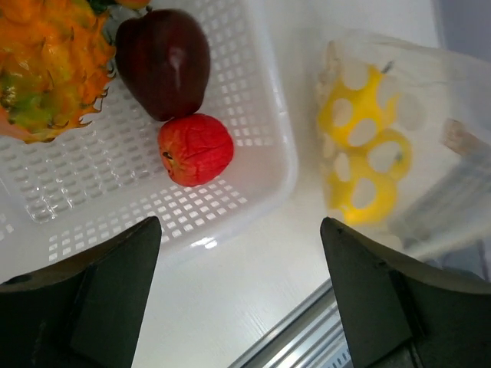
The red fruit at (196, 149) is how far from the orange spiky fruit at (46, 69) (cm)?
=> The distance from the orange spiky fruit at (46, 69) to the red fruit at (196, 149) is 12 centimeters.
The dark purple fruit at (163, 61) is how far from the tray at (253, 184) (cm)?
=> The distance from the tray at (253, 184) to the dark purple fruit at (163, 61) is 12 centimeters.
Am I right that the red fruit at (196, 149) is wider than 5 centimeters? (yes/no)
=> yes
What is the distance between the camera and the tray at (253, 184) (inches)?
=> In camera coordinates, the tray at (253, 184) has a depth of 11 inches.
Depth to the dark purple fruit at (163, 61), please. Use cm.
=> The distance from the camera to the dark purple fruit at (163, 61) is 22 centimeters.
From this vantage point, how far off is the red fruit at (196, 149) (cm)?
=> Relative to the camera, the red fruit at (196, 149) sits at a depth of 25 centimeters.
